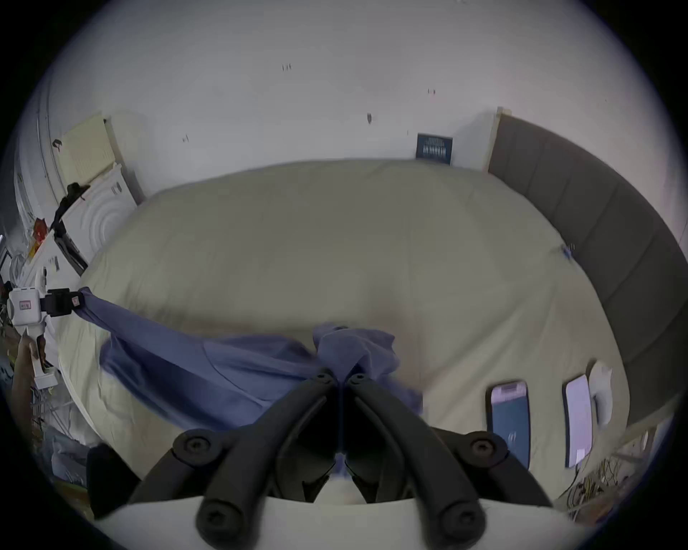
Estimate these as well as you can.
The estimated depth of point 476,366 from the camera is 22.0cm.
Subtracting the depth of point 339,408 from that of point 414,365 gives 15.5cm.
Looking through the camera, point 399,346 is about 25.5cm away.
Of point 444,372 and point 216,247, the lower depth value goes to point 444,372.
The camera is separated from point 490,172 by 68.6cm.
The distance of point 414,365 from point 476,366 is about 9.0cm.
